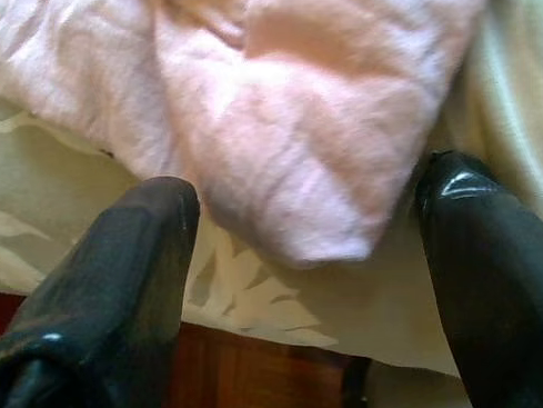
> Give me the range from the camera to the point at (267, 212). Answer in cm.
8.7 cm
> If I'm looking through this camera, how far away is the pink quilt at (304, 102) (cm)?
8.3 cm
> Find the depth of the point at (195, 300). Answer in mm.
152 mm
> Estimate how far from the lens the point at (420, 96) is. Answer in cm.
7.8 cm
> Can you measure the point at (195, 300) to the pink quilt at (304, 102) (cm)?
9.2 cm
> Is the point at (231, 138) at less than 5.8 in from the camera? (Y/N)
Y
